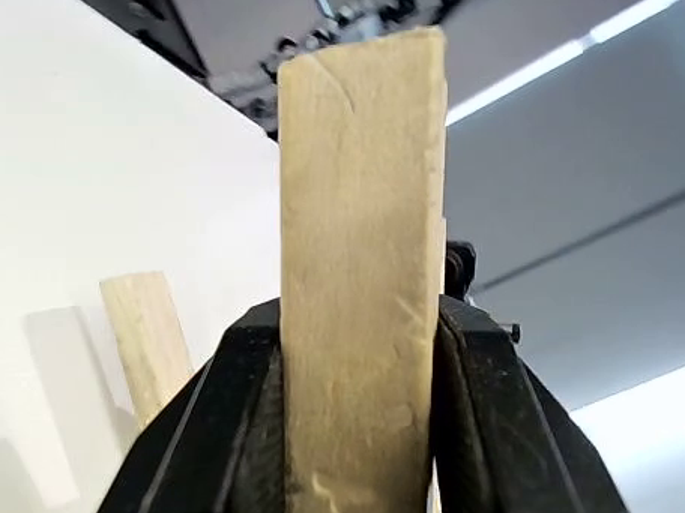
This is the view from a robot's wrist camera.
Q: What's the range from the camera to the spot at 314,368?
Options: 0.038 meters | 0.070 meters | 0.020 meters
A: 0.070 meters
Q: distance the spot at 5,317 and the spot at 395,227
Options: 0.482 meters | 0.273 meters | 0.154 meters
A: 0.273 meters
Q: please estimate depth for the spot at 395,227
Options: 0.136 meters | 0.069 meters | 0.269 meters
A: 0.069 meters
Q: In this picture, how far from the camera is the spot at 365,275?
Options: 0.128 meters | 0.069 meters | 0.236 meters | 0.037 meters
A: 0.069 meters
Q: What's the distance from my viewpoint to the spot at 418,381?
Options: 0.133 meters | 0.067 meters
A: 0.067 meters
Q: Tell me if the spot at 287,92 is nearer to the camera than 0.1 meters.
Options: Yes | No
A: Yes
